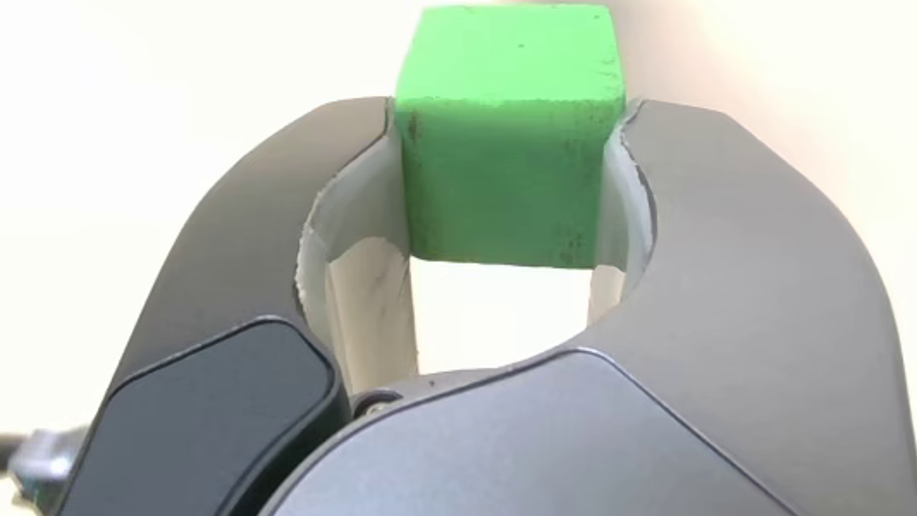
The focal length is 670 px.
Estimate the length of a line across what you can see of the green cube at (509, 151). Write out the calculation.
Physical size ≈ 4.9 cm
Edges: (509, 6), (509, 264)
Size in the image = 264 - 6 = 258 px
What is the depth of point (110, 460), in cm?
6.3
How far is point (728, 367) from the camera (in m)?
0.060
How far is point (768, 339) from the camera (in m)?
0.062
